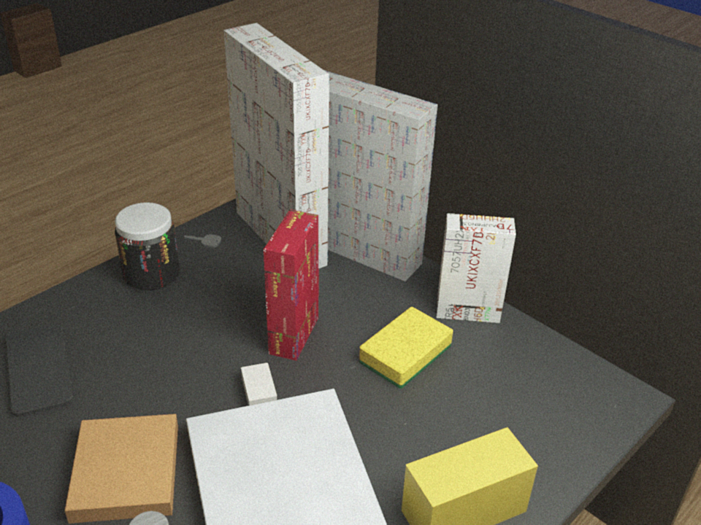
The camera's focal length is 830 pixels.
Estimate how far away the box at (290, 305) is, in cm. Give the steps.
Real size ≈ 19.8 cm
Endpoints: (290, 209), (290, 359)
Apparent size = 359 - 209 = 150 px
Depth = focal length × real size / apparent size = 830 × 19.8 / 150 = 109.6 cm
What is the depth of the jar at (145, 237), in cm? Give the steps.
Real size ≈ 12.3 cm
Endpoints: (139, 204), (155, 288)
Apparent size = √((155 - 139)² + (288 - 204)²) = 86 px
Depth = focal length × real size / apparent size = 830 × 12.3 / 86 = 118.7 cm
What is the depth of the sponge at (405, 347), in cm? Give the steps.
Real size ≈ 7.6 cm
Endpoints: (387, 325), (424, 368)
Apparent size = √((424 - 387)² + (368 - 325)²) = 57 px
Depth = focal length × real size / apparent size = 830 × 7.6 / 57 = 110.7 cm
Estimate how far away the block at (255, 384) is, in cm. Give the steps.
Real size ≈ 3.5 cm
Endpoints: (244, 387), (271, 381)
Apparent size = √((271 - 244)² + (387 - 381)²) = 28 px
Depth = focal length × real size / apparent size = 830 × 3.5 / 28 = 103.8 cm
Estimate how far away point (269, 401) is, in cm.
101.9
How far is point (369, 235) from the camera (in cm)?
122.5
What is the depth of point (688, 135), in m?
1.15
